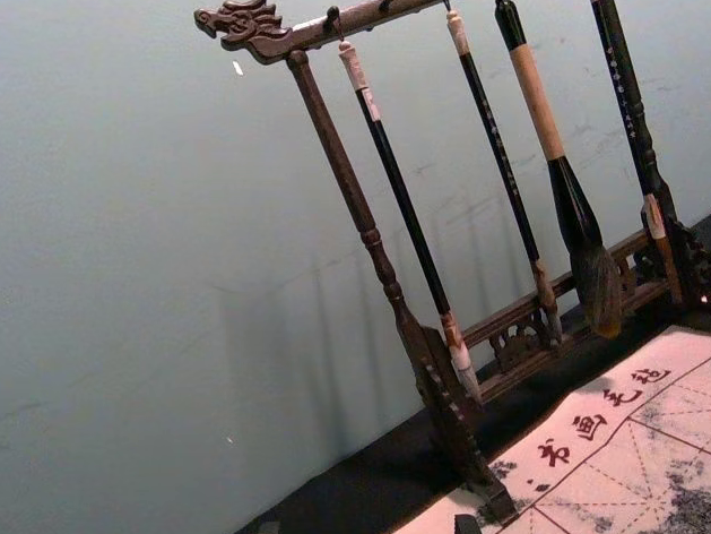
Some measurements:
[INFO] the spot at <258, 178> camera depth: 32.5 centimeters.
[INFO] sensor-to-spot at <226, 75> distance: 31.4 centimeters.
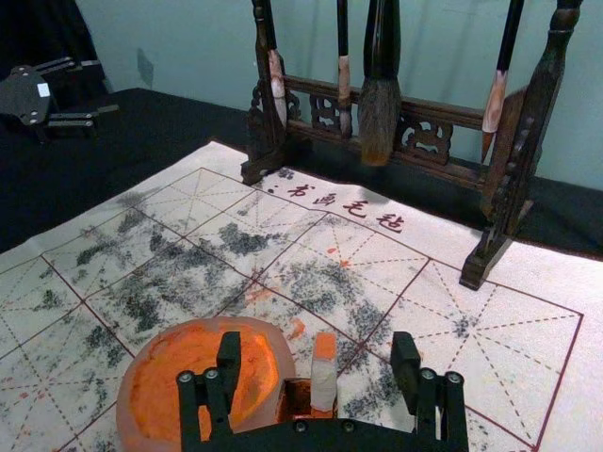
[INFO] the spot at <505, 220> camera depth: 25.8 centimeters.
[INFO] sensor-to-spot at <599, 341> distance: 21.5 centimeters.
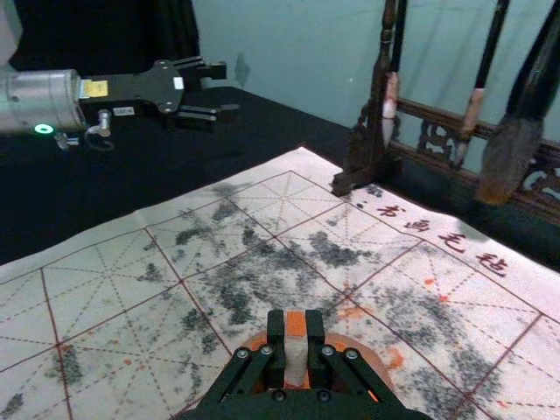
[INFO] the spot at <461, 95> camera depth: 40.0 centimeters.
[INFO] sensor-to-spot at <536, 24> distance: 32.1 centimeters.
